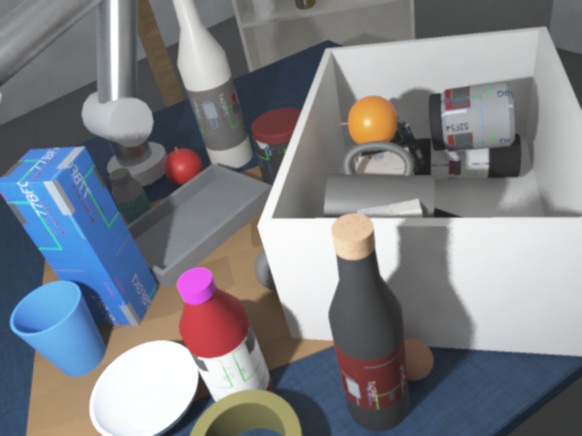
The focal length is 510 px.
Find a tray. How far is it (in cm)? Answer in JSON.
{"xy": [195, 220], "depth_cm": 77.3}
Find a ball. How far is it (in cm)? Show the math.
Position in the image: (417, 360)
Endpoints: (418, 340), (421, 378)
Apparent size = sqrt((421 - 418)^2 + (378 - 340)^2) = 38 px
Real size: about 3.6 cm
Depth = focal length * real size / apparent size = 510 * 3.6 / 38 = 48.3 cm
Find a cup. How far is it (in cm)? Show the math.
Position in the image: (67, 337)
Endpoints: (31, 293), (99, 362)
Apparent size = sqrt((99 - 31)^2 + (362 - 293)^2) = 97 px
Real size: about 11.1 cm
Depth = focal length * real size / apparent size = 510 * 11.1 / 97 = 58.4 cm
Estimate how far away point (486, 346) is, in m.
0.513
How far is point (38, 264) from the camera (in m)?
0.770
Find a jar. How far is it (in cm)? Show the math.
Position in the image: (472, 117)
Endpoints: (468, 86), (475, 149)
Apparent size = sqrt((475 - 468)^2 + (149 - 86)^2) = 63 px
Real size: about 7.9 cm
Depth = focal length * real size / apparent size = 510 * 7.9 / 63 = 64.0 cm
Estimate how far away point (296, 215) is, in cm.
55.6
